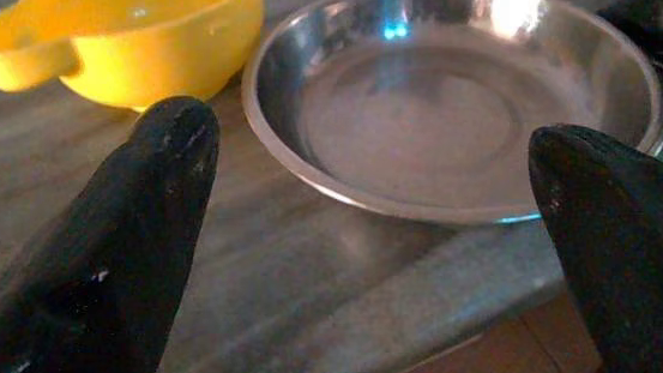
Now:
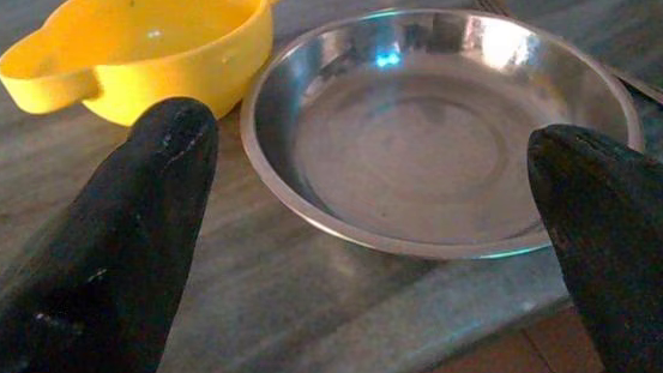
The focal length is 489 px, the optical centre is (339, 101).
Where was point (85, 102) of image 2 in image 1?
[63, 78]
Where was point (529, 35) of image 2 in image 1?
[539, 2]
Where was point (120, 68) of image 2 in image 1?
[100, 41]
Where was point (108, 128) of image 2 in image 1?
[91, 110]
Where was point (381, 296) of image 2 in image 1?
[385, 275]
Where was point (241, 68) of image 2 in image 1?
[231, 41]
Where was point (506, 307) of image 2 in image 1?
[520, 283]
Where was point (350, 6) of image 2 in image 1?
out of view
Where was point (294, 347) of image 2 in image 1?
[292, 330]
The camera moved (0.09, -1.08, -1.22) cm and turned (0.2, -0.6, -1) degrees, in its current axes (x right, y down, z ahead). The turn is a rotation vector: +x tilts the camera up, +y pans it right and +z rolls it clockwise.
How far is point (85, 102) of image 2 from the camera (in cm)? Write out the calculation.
In image 1: (63, 78)
Lens distortion: small
With the camera's turn undone = (63, 78) rotated by (-0.2, 0.6, 1) degrees = (70, 75)
Shift in y = 75 − 102 = -27 px
Pixels from centre = 75 − 101 = -26 px
Depth = (focal length × move down − pixels from centre × move ahead) / shift = (489 × (-1.08) − (-26) × (-1.22)) / (-27) = (-528.12 − 31.72) / (-27) = -559.84 / (-27) = 20.7 cm
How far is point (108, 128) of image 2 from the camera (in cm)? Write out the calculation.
In image 1: (91, 110)
Lens distortion: small
With the camera's turn undone = (91, 110) rotated by (-0.2, 0.6, 1) degrees = (97, 107)
Shift in y = 107 − 128 = -21 px
Pixels from centre = 107 − 101 = 6 px
Depth = (focal length × move down − pixels from centre × move ahead) / shift = (489 × (-1.08) − 6 × (-1.22)) / (-21) = (-528.12 − (-7.32)) / (-21) = -520.8 / (-21) = 24.8 cm
